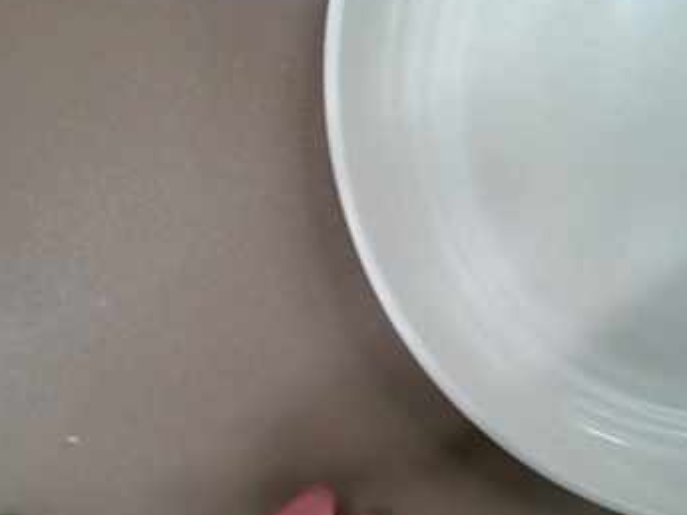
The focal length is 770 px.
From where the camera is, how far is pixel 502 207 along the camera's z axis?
0.586 feet

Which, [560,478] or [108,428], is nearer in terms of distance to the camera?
[560,478]

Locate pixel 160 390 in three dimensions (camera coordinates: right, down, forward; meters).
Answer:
(-0.047, 0.034, 0.195)

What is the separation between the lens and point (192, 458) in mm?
195

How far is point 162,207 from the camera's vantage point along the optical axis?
0.192m

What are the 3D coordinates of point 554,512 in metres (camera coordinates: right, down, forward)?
(0.053, 0.065, 0.189)

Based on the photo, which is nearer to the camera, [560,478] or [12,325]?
[560,478]

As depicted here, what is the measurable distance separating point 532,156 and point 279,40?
6.5 centimetres

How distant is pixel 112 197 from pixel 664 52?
13.4cm

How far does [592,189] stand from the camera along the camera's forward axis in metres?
0.179

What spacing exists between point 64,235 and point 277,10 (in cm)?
7.6

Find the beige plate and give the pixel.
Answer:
[664, 144]

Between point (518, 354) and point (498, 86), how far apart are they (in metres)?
0.061

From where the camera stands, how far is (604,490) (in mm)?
166

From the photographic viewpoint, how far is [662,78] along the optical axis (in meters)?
0.177

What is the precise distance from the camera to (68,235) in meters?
0.194

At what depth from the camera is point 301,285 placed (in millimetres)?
191
